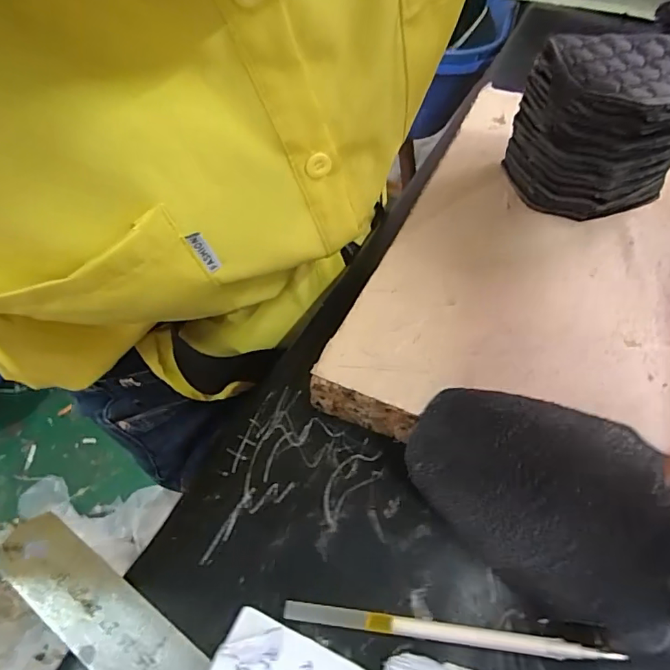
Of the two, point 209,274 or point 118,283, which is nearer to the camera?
point 118,283

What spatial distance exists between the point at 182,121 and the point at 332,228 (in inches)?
3.97

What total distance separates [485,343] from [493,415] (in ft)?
0.15

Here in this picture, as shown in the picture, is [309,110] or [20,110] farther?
[309,110]

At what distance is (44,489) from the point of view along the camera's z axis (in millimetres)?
991

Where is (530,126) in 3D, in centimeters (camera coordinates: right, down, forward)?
(12.8, -13.6, 32.3)

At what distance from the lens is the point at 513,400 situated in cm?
22.0

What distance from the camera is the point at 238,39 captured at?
182 mm

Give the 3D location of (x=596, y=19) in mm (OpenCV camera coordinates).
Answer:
(377, -454, 715)

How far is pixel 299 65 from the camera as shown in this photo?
199mm

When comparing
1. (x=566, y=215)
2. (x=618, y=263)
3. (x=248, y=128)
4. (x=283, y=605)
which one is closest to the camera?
(x=283, y=605)

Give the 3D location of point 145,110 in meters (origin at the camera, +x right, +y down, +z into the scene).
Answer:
(-0.066, -0.078, 0.169)

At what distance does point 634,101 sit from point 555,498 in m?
0.22

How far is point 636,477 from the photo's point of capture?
0.19 m

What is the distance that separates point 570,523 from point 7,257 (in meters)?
0.23

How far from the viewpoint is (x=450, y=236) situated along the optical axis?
1.020 feet

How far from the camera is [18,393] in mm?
1147

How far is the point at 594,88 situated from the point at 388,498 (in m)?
0.24

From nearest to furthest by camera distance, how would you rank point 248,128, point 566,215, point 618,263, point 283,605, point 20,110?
1. point 20,110
2. point 283,605
3. point 248,128
4. point 618,263
5. point 566,215

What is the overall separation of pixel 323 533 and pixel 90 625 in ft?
0.30

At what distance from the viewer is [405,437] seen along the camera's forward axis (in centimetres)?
23.0

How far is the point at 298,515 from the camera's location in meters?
0.20

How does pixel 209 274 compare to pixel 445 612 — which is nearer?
pixel 445 612
